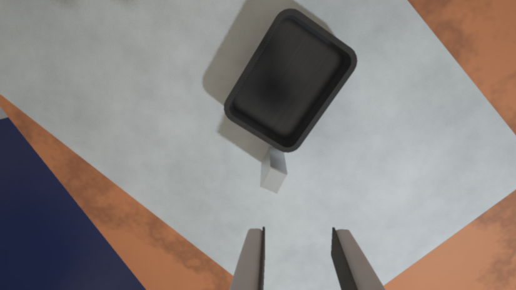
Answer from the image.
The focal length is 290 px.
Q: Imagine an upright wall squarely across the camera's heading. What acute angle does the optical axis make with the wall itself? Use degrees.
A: 18°
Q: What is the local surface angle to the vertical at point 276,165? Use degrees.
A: 1°
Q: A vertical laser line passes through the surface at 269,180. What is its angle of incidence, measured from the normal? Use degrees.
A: 0°
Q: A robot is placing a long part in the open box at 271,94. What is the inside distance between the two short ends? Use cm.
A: 8.8 cm
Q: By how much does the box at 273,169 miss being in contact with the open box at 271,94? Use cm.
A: 0.7 cm
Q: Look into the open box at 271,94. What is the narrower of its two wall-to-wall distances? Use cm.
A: 6.2 cm
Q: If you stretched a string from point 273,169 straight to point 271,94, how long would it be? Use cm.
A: 6.8 cm
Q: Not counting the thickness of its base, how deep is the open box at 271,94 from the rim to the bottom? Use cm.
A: 2.1 cm
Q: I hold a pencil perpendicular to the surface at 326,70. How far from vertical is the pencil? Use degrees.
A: 0°
